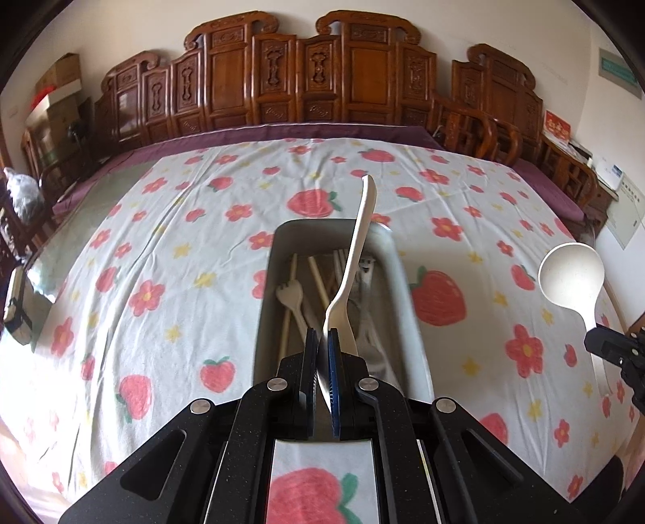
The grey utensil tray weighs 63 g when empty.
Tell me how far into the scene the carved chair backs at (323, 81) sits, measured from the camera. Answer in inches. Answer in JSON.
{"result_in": 36.6}
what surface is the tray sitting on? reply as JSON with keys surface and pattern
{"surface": "cloth-covered table", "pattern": "strawberries and flowers"}
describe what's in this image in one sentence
A black gripper holds a light-coloured spoon over a grey tray of utensils on a strawberry-and-flower print tablecloth, with a second gripper holding a white spoon at the right and carved wooden furniture behind.
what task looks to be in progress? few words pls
Sorting utensils into a tray
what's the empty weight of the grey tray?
The grey tray weighs 63 g when empty.
